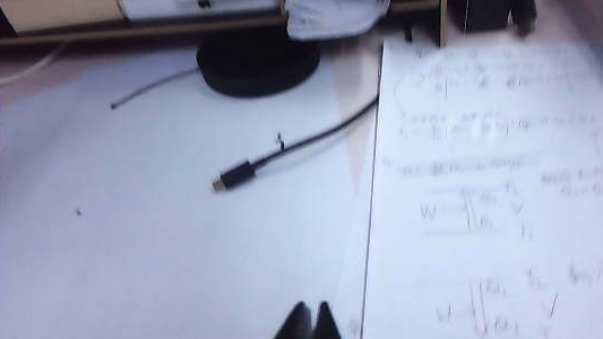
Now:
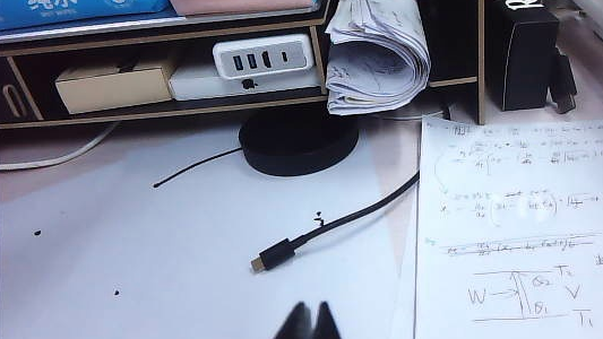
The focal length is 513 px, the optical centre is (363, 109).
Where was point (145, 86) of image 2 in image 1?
[94, 4]
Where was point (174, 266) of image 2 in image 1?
[136, 187]
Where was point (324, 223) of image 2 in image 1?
[284, 145]
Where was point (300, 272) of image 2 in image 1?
[262, 192]
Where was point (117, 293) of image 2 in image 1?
[78, 213]
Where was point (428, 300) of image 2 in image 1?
[382, 216]
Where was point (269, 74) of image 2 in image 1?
out of view
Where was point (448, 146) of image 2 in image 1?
[408, 69]
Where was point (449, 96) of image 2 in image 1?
[412, 17]
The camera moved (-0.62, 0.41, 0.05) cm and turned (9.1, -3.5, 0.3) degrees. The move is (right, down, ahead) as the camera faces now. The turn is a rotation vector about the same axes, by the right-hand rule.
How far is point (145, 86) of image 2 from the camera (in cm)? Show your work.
Match in image 1: (94, 4)
Lens distortion: small
Without the rotation = (94, 4) rotated by (-9.1, 3.5, -0.3) degrees = (137, 90)
Disparity in x = 137 - 145 = -8 px, too small to triangulate
Depth by eye ≈ 43.0 cm
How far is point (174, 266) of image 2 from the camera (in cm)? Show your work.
Match in image 1: (136, 187)
Lens distortion: small
Without the rotation = (136, 187) rotated by (-9.1, 3.5, -0.3) degrees = (166, 271)
Disparity in x = 166 - 174 = -8 px, too small to triangulate
Depth by eye ≈ 32.8 cm
